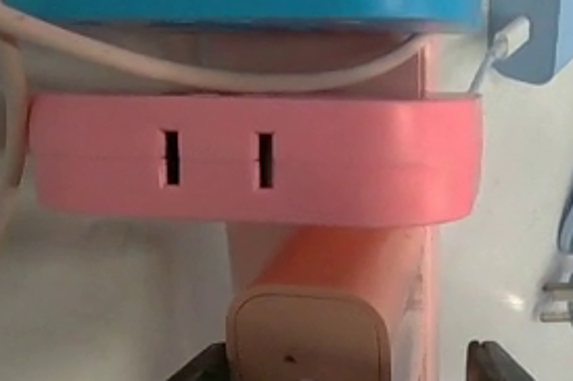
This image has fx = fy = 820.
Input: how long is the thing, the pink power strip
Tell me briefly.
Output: close to 6 centimeters
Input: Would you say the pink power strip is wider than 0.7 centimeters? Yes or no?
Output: yes
